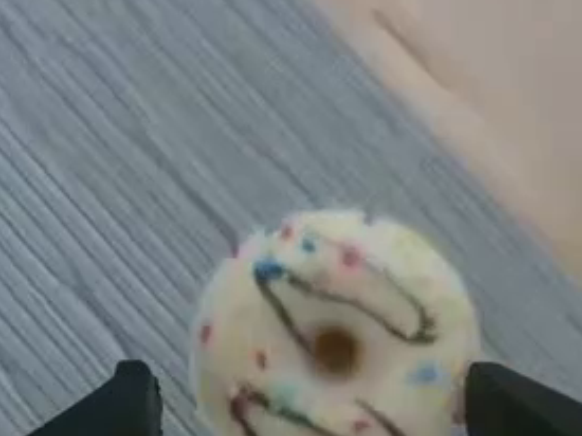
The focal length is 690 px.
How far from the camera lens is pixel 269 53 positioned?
0.135m

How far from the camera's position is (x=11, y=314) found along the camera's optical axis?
0.424 feet

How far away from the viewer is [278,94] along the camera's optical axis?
0.440ft

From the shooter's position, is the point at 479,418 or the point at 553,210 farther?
the point at 553,210

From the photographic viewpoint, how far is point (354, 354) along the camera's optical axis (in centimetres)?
11.2

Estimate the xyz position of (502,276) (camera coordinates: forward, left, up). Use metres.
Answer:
(0.131, -0.039, -0.011)

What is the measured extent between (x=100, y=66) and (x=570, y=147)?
91mm

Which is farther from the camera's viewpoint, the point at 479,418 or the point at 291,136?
the point at 291,136

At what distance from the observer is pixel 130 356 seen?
129 mm

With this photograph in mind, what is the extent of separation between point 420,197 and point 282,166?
0.088 feet

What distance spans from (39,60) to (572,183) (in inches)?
4.15

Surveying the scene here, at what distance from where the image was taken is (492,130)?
0.438ft

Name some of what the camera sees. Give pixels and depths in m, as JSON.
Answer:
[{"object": "small white donut", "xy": [335, 352], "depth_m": 0.112}]

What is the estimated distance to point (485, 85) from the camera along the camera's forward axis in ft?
0.441

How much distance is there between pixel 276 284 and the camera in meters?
0.113

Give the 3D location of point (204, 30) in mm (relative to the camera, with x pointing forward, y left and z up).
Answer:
(135, 17, 36)

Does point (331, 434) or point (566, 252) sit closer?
point (331, 434)

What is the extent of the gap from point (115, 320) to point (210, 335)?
0.026m
